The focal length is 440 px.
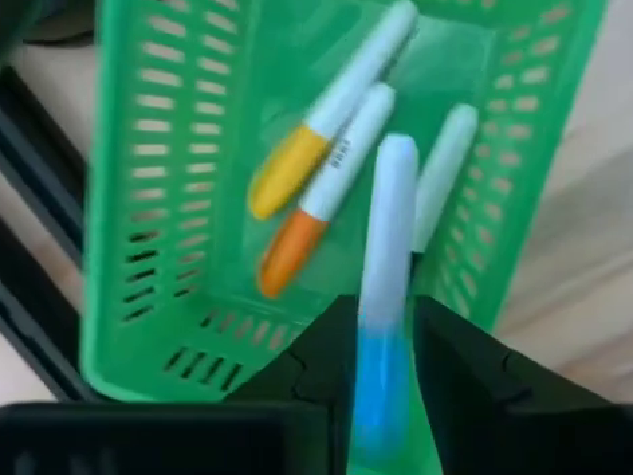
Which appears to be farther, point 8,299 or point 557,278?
point 8,299

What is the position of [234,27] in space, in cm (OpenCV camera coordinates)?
(-2.9, -7.4, 15.6)

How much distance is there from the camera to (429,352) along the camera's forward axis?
3.45 inches

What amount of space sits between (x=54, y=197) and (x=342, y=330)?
0.494 feet

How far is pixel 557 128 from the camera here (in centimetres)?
10.3

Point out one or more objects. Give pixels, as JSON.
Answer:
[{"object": "blue-tipped marker", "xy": [381, 265]}]

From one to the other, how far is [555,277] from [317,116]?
4.10 inches

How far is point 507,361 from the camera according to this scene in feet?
0.226

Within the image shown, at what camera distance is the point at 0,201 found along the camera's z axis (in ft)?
0.663

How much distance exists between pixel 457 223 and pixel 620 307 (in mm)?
68

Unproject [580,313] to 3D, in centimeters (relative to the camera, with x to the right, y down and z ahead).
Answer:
(9.8, 2.8, 15.3)

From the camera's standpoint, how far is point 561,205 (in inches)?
5.79

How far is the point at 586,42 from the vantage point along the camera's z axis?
97 millimetres

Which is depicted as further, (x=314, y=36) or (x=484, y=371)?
(x=314, y=36)

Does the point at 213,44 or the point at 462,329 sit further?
the point at 213,44

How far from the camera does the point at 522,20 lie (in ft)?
0.424

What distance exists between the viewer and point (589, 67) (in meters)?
0.136

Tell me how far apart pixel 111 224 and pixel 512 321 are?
14.3cm
